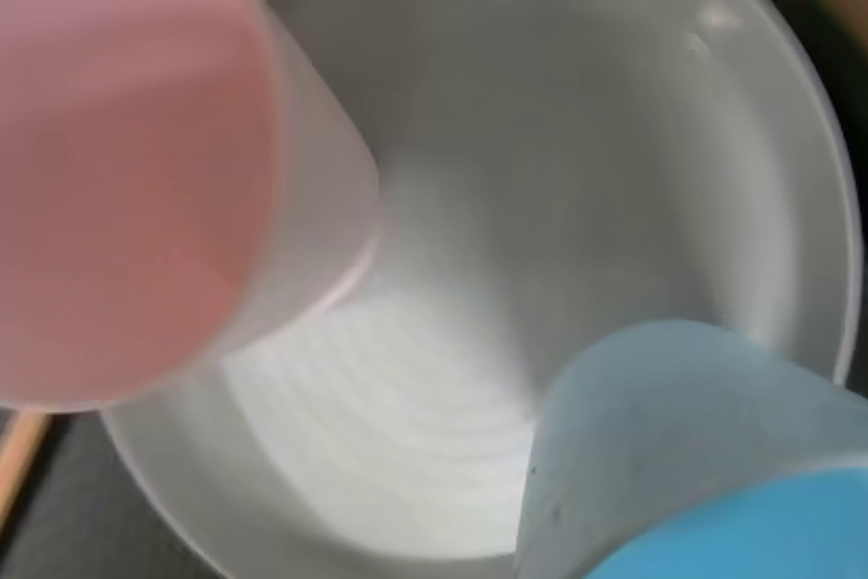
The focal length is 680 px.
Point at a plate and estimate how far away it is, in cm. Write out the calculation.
Position in the image: (602, 136)
Edges: (135, 476), (794, 42)
Size in pixels = √((794 - 135)² + (476 - 42)²) = 789 px
Real size ≈ 18.8 cm
Distance = focal length × real size / size in pixels = 680 × 18.8 / 789 = 16.2 cm
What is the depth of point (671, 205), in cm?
17.2
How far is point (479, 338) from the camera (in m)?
0.18
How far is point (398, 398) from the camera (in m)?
0.18
